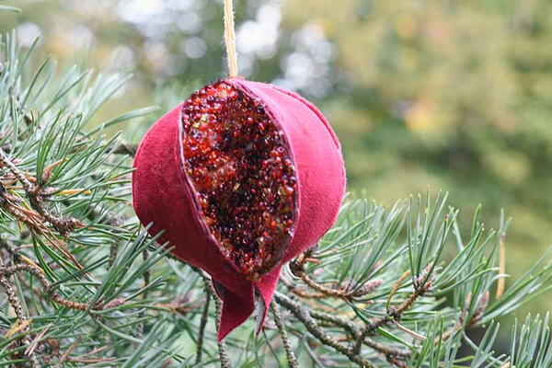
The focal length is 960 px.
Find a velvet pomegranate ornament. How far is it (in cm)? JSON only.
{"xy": [239, 187], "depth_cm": 40.9}
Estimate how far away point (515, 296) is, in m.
0.492
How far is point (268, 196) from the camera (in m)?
0.396
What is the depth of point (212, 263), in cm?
37.6
